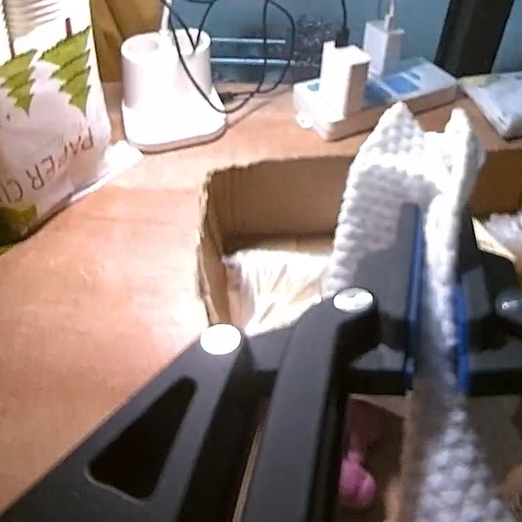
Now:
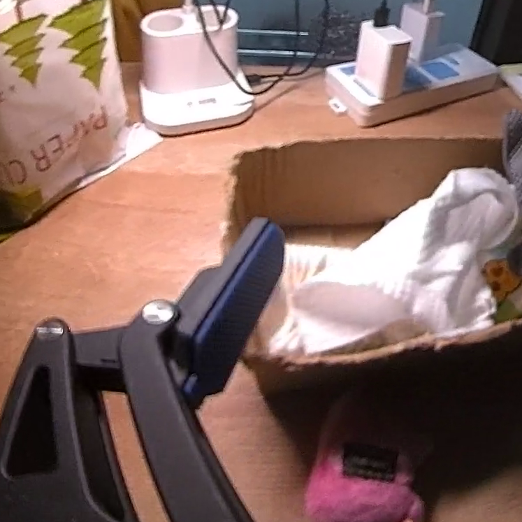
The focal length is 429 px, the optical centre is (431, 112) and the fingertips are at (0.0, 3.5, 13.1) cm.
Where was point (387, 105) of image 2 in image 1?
[349, 120]
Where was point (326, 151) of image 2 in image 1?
[289, 168]
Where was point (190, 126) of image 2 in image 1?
[168, 143]
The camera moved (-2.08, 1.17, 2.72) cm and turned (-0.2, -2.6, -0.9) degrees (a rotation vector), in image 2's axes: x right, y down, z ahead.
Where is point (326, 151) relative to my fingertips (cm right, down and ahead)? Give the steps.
Match in image 1: (289, 168)
Lens distortion: too large to triangulate
Estimated depth ≈ 24.7 cm
Right of the camera ≈ -6.2 cm
Down from the camera ≈ 2.3 cm
Offset = (right, down, depth) - fingertips = (-6.2, 2.3, 24.7) - (0.0, 3.5, 13.1) = (-6.2, -1.2, 11.6) cm
Would closing now pinch that exact spot? no
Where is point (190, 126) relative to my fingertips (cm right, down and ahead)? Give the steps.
Match in image 1: (168, 143)
Lens distortion: too large to triangulate
Estimated depth ≈ 31.1 cm
Right of the camera ≈ -19.7 cm
Down from the camera ≈ 1.1 cm
Offset = (right, down, depth) - fingertips = (-19.7, 1.1, 31.1) - (0.0, 3.5, 13.1) = (-19.7, -2.4, 18.0) cm
Would closing now pinch that exact spot? no
